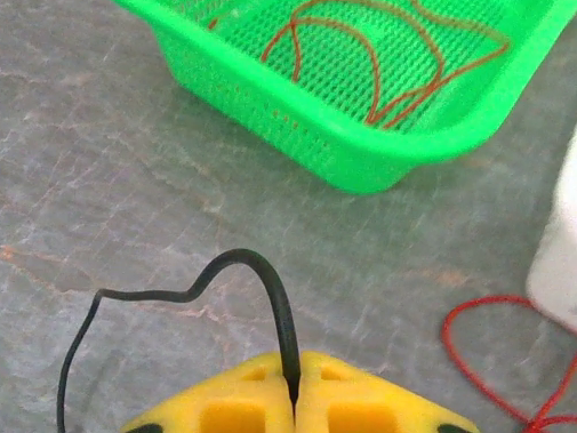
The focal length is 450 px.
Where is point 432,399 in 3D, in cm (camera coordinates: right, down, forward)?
(7.9, 10.0, 24.4)

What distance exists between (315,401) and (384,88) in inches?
12.48

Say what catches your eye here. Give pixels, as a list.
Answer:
- thin black cable (273, 287)
- red cable (456, 359)

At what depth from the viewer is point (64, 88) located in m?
0.331

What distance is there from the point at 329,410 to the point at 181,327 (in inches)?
7.78

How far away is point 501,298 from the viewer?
27.4 cm

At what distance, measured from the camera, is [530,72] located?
0.237 meters

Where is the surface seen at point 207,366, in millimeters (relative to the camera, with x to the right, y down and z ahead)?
(-44, 81, 243)

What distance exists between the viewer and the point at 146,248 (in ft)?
0.899

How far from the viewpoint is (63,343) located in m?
0.243

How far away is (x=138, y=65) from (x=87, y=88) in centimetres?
4.3

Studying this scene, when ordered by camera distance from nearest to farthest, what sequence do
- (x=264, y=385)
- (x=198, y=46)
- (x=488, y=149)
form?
(x=264, y=385)
(x=198, y=46)
(x=488, y=149)

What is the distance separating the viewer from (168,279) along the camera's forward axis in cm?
26.5

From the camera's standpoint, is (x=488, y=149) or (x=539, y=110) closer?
(x=488, y=149)

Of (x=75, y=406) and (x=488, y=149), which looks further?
(x=488, y=149)

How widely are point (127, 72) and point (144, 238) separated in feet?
0.479

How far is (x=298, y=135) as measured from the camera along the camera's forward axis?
26.4 cm

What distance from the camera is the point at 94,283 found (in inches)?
10.25
